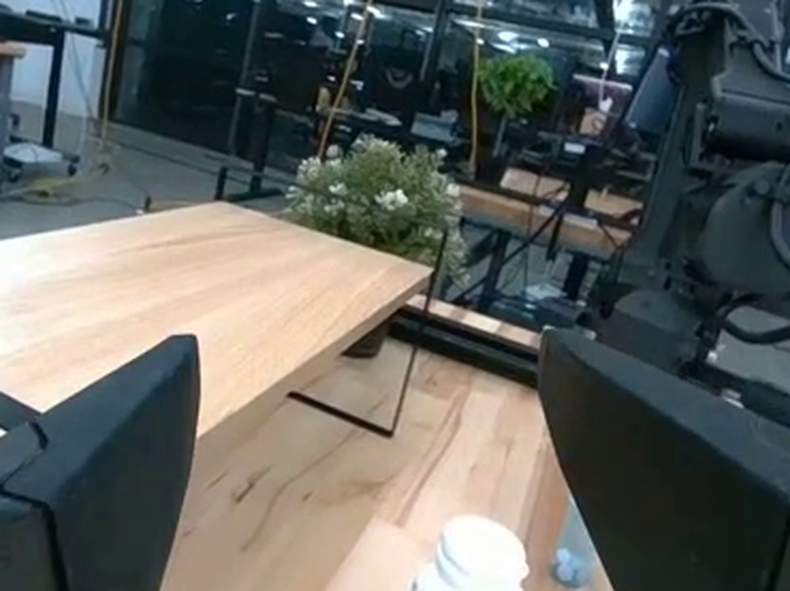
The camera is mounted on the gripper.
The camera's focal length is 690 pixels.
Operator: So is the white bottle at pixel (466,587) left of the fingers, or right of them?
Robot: right
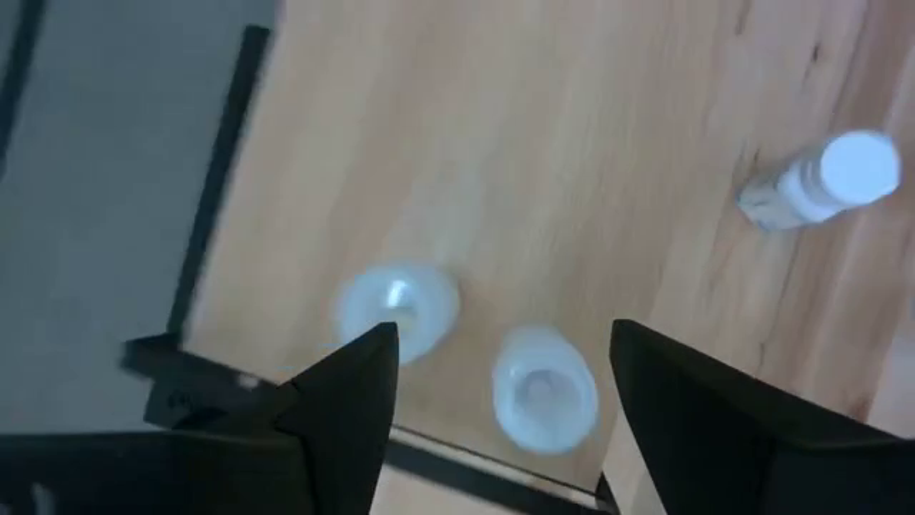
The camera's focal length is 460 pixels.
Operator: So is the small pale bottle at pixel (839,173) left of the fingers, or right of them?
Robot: right
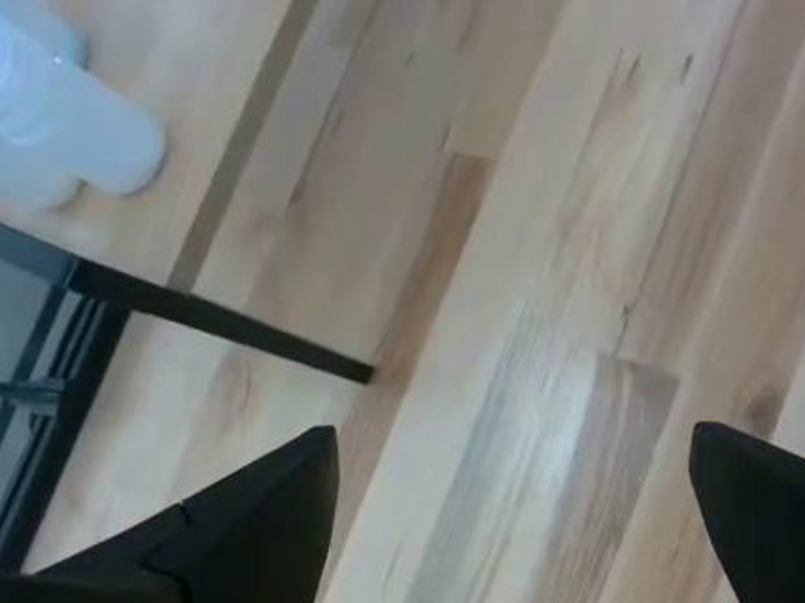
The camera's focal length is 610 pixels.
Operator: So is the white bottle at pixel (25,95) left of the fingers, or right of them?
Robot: left
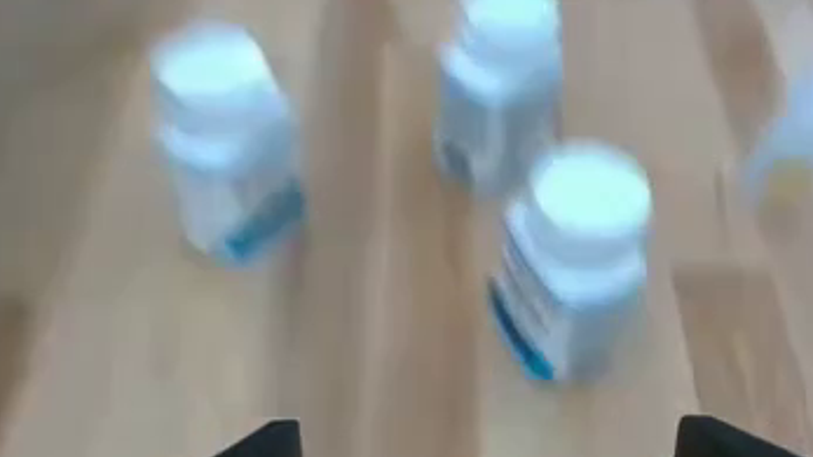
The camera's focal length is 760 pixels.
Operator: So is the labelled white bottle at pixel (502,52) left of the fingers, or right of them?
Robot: right
